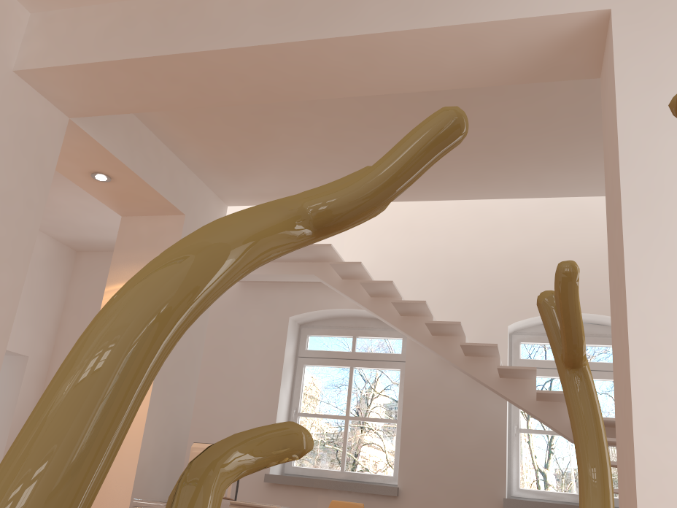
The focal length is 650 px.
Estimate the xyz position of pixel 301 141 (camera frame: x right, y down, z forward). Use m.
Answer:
(-0.28, -0.85, 4.93)

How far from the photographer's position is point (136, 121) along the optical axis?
190 inches

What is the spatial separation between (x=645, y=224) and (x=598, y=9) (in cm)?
102

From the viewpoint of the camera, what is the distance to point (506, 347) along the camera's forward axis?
6.27 m

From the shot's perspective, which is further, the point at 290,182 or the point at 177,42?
the point at 290,182

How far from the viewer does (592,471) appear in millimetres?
245

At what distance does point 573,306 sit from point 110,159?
4754 millimetres

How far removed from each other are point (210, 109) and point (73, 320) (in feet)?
14.1

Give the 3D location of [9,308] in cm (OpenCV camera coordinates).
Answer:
(-186, 31, 365)

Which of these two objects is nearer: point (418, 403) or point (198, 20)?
point (198, 20)

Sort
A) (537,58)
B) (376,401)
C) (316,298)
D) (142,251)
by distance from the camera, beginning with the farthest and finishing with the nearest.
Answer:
1. (376,401)
2. (316,298)
3. (142,251)
4. (537,58)

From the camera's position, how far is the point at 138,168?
484 centimetres

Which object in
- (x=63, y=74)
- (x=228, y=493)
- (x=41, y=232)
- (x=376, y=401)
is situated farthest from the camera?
(x=376, y=401)

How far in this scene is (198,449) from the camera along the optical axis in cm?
488

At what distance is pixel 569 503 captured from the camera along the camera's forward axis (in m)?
5.97

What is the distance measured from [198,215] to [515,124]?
111 inches

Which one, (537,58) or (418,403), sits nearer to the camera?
(537,58)

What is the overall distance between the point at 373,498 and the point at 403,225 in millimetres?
2796

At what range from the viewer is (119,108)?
13.0 ft

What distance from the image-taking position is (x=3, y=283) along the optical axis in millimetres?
3604

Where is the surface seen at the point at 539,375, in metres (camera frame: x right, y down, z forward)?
(1.99, 1.20, 6.41)

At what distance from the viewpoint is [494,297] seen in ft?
21.2

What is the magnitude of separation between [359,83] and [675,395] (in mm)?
2150
